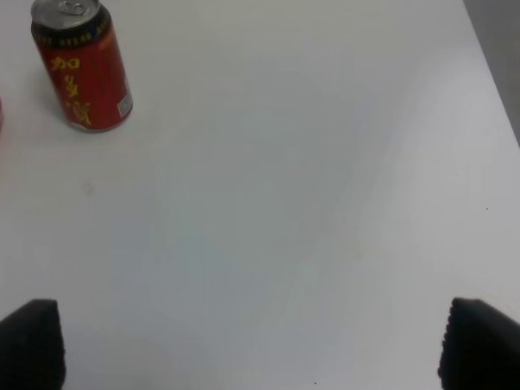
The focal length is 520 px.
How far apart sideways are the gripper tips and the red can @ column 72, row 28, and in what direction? 0.126 metres to the left.
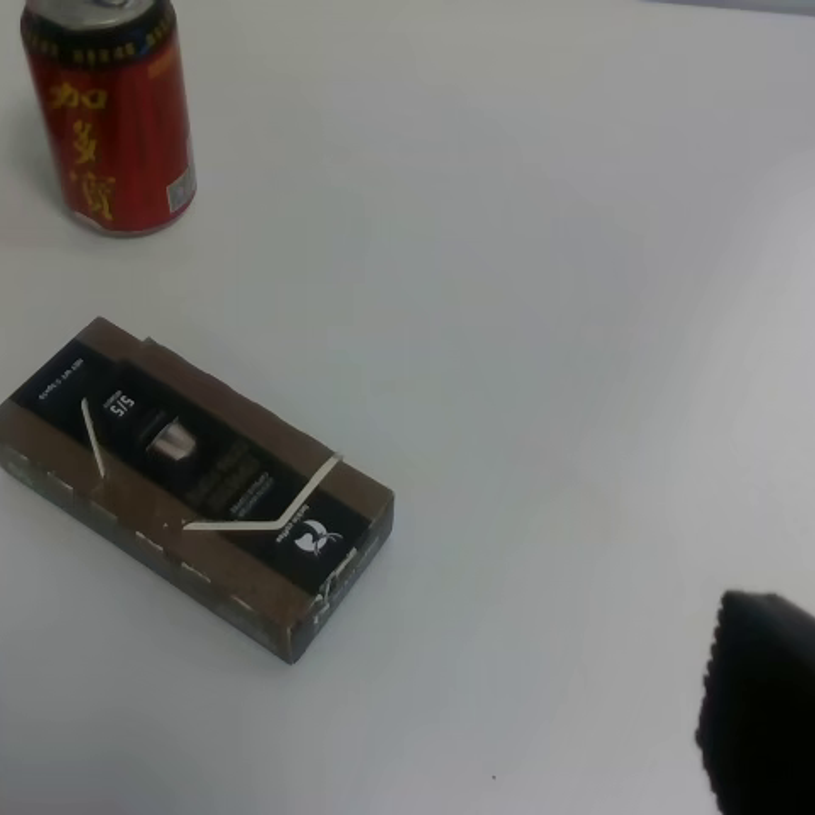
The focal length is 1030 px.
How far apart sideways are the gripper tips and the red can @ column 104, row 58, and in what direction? 0.086 metres to the left.
